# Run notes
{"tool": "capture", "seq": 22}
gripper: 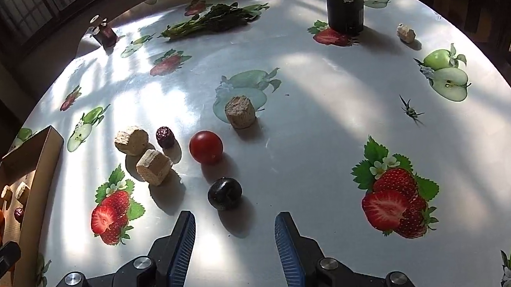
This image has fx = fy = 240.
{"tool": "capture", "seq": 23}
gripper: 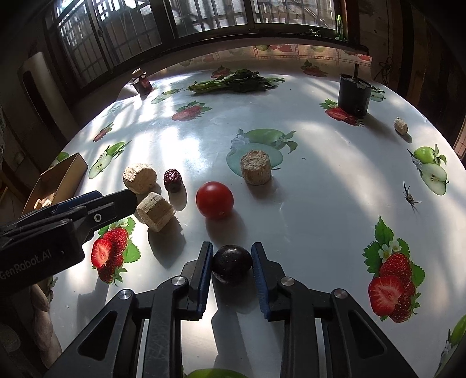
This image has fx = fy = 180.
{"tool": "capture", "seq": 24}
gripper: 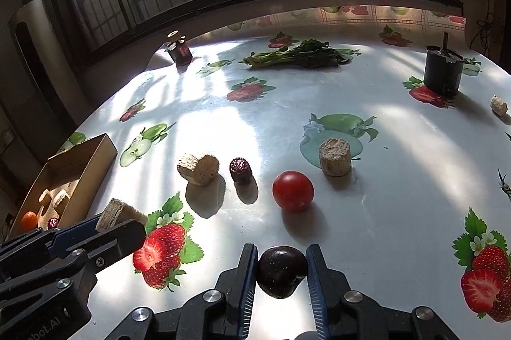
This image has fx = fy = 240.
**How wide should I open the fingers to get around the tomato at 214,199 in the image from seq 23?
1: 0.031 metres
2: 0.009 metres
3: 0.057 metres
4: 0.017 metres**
1

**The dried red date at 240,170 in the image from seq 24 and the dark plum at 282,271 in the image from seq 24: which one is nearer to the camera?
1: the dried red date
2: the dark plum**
2

